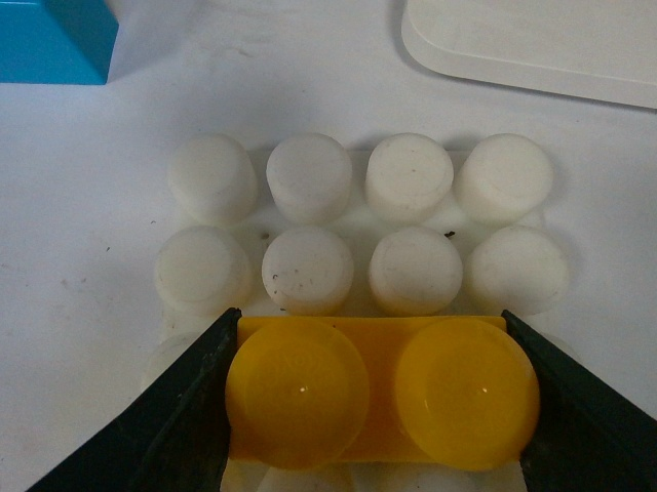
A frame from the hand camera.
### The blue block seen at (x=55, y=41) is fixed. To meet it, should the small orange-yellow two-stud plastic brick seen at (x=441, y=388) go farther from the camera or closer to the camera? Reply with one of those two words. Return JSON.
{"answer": "farther"}

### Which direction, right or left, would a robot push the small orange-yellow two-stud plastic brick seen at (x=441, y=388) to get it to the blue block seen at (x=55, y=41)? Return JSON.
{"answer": "left"}

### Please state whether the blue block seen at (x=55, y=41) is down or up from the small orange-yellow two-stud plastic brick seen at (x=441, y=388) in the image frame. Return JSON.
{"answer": "up"}

